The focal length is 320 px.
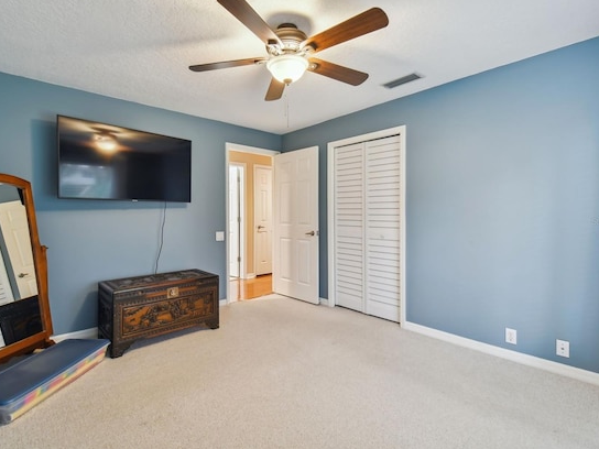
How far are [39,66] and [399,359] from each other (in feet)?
12.6

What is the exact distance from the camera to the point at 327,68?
6.98ft

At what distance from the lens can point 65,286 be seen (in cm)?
285

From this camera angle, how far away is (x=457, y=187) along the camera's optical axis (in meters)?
3.06

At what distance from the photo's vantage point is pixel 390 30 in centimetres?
215

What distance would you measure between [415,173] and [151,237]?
2.93 metres

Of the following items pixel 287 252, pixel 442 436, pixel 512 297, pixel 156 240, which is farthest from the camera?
pixel 287 252

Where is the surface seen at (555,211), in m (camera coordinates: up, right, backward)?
(0.10, 1.93, -2.53)

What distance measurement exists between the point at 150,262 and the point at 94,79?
73.8 inches

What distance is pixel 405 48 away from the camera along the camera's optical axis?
2.39 m

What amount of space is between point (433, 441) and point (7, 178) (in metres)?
3.47

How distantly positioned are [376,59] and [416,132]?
3.36 ft

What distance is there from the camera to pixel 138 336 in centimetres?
274

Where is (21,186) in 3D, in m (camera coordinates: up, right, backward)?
(0.32, -2.33, -2.48)

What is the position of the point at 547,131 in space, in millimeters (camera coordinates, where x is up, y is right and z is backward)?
(716, 1894, -2556)

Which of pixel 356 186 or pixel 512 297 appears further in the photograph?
pixel 356 186

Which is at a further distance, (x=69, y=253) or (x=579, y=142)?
(x=69, y=253)

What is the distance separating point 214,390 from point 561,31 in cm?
339

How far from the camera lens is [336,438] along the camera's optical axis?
68.4 inches

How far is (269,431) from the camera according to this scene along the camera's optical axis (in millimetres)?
1769

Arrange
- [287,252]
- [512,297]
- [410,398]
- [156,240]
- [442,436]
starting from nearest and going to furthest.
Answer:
1. [442,436]
2. [410,398]
3. [512,297]
4. [156,240]
5. [287,252]

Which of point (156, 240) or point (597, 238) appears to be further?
point (156, 240)

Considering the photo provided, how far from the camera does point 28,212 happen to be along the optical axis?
251 cm
